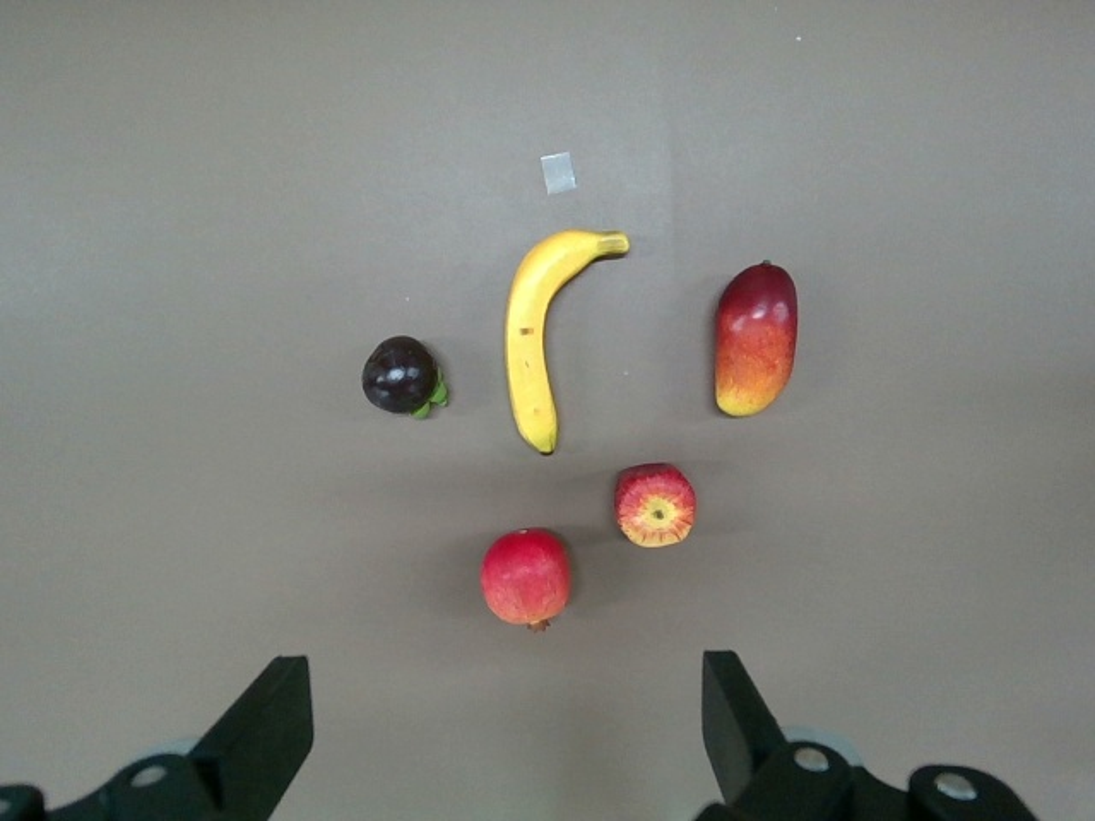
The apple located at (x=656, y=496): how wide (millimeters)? 64
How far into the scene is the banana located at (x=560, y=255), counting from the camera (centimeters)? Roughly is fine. 52
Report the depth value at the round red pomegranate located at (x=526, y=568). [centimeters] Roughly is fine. 54
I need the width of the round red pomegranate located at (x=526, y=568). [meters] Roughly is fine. 0.07
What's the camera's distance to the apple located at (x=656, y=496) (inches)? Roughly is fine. 21
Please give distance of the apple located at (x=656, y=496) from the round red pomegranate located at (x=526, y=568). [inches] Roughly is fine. 5
